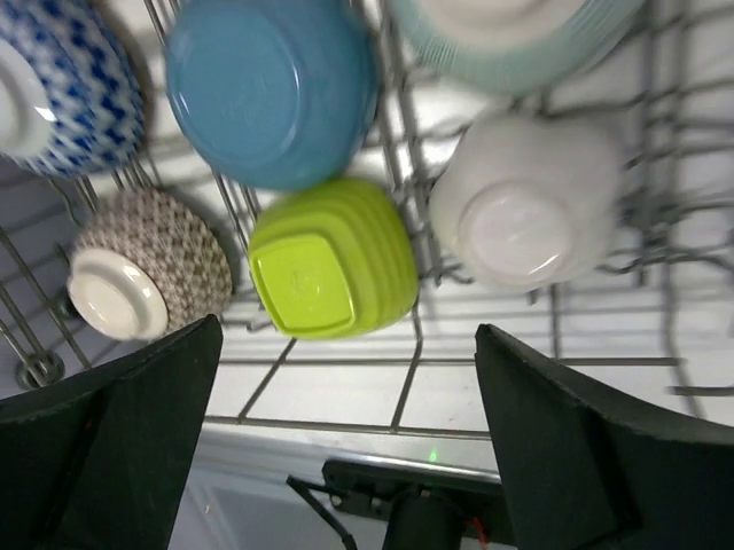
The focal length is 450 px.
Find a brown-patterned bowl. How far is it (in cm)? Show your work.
Position in the image: (151, 272)
Edge pixels: (69, 293), (212, 235)
Size in pixels = sqrt((212 - 69)^2 + (293 - 235)^2) = 154 px
Actual size ≈ 10.0 cm
Distance from the camera = focal length * actual size / size in pixels = 450 * 10.0 / 154 = 29.2 cm
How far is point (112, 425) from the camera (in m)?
0.087
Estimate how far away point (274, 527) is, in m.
0.521
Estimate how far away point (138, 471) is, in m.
0.097
